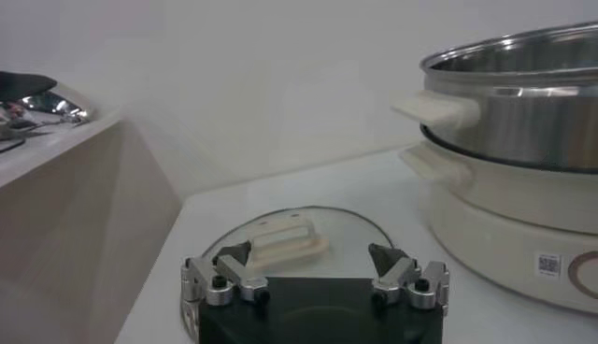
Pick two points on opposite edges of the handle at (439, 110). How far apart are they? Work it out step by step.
Physical size ~ 8.0 cm
Edge pixels: (397, 102), (479, 118)
Size in pixels = sqrt((479 - 397)**2 + (118 - 102)**2) = 84 px
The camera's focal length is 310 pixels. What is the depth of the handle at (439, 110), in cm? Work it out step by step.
Depth = focal length * physical size / size in pixels = 310 * 8.0 / 84 = 29.5 cm
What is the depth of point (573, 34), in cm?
38.1
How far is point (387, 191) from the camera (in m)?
0.53
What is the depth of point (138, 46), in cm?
55.5
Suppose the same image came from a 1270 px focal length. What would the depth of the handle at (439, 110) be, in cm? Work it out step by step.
Depth = focal length * physical size / size in pixels = 1270 * 8.0 / 84 = 121.0 cm
